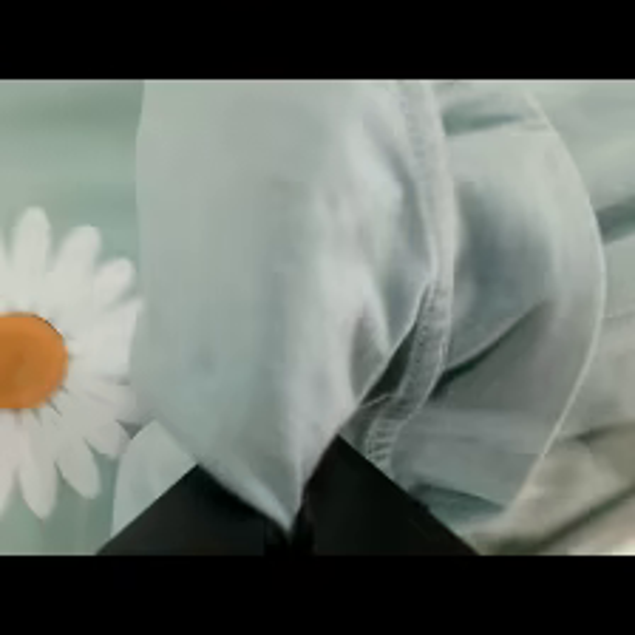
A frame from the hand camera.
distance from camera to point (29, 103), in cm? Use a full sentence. Looking through the camera, point (29, 103) is about 25.7 centimetres away.
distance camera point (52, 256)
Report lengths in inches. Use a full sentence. From the viewpoint of this photo, point (52, 256) is 10.3 inches away.
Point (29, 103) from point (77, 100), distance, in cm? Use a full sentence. In the real scene, point (29, 103) and point (77, 100) are separated by 1.8 centimetres, point to point.
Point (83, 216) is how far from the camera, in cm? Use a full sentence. Point (83, 216) has a depth from the camera of 26.4 centimetres.
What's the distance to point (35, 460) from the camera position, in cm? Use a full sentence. The distance from the camera to point (35, 460) is 26.0 centimetres.
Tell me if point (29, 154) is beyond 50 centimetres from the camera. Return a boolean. False
